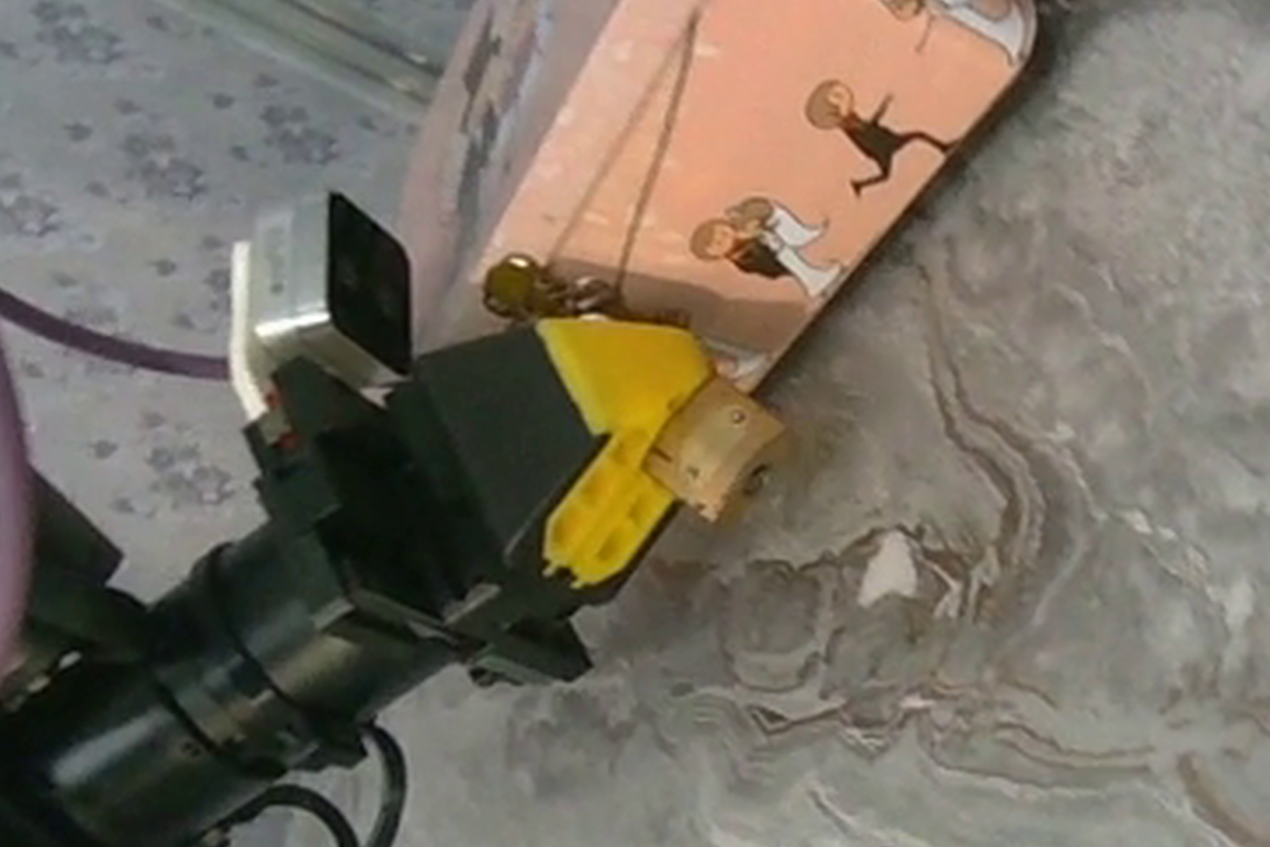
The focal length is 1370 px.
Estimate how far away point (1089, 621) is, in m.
0.254
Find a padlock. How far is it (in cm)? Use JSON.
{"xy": [722, 442], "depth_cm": 33.2}
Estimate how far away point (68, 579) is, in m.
0.323
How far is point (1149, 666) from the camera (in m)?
0.237
